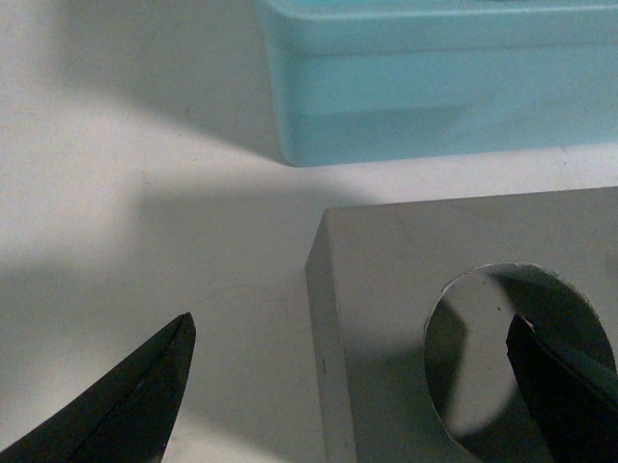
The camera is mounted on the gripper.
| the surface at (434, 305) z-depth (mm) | 97 |
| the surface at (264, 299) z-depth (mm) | 174 |
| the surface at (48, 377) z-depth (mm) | 157 |
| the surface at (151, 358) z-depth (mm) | 80 |
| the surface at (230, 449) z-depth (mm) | 155 |
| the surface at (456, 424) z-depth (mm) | 94 |
